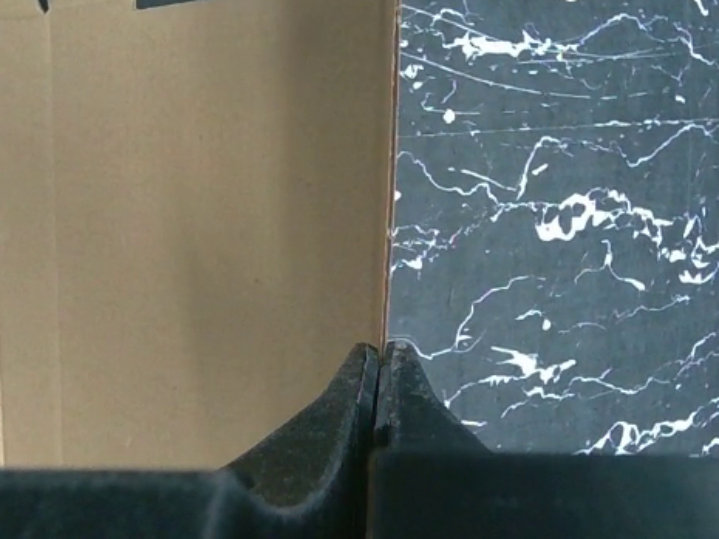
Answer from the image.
From pixel 223,162, how far is pixel 582,386? Measure in m.
About 0.298 metres

Distance of pixel 438,223 from the lens? Measure in m.
About 0.345 metres

How far away does pixel 223,162 sit from the point where this was shot? Measure in m.
About 0.189 metres

Along the viewing direction, how far away is pixel 460,113? Measure in m.
About 0.338 metres

Compute the depth of pixel 424,359 in camera coordinates. Measure in m.
About 0.356 metres

How far is pixel 543,425 from me, looking through this camera? Measure in m.
About 0.398 metres

Estimate the camera's range to pixel 526,233. Measure in m.
About 0.368 metres

